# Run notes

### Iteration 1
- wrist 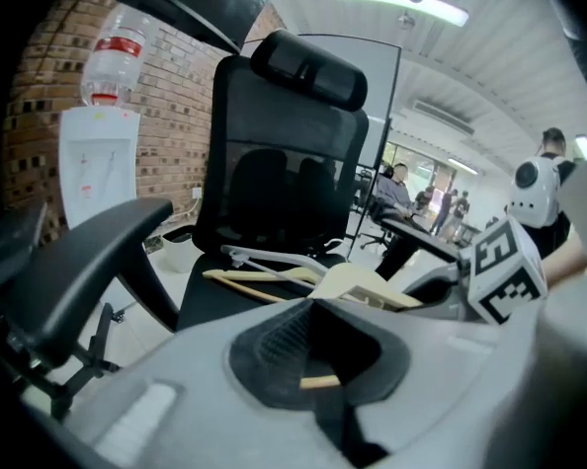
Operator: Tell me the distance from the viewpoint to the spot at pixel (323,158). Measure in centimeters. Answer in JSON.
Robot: {"answer_cm": 39.7}
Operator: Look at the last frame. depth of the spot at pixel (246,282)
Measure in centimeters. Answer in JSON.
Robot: {"answer_cm": 31.5}

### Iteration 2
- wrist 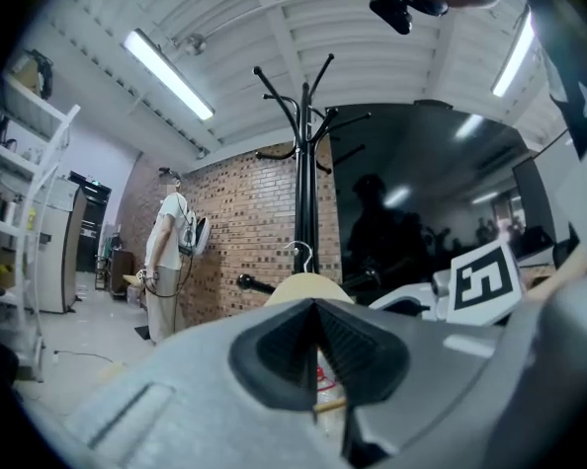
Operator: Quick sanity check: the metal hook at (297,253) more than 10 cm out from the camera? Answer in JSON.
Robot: {"answer": true}
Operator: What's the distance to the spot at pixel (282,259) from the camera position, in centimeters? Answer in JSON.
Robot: {"answer_cm": 120.8}
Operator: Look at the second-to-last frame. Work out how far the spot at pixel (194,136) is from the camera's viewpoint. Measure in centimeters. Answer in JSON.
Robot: {"answer_cm": 84.7}
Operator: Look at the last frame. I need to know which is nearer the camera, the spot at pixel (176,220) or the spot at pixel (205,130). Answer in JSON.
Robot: {"answer": "spot at pixel (176,220)"}
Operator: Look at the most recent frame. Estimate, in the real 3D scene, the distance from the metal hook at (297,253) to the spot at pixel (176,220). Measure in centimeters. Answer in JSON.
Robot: {"answer_cm": 120.1}
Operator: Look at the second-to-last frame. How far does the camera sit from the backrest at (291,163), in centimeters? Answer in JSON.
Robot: {"answer_cm": 36.8}
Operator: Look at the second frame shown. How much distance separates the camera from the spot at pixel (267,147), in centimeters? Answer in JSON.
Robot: {"answer_cm": 150.0}
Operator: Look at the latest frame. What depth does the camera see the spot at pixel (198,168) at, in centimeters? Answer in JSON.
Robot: {"answer_cm": 183.2}
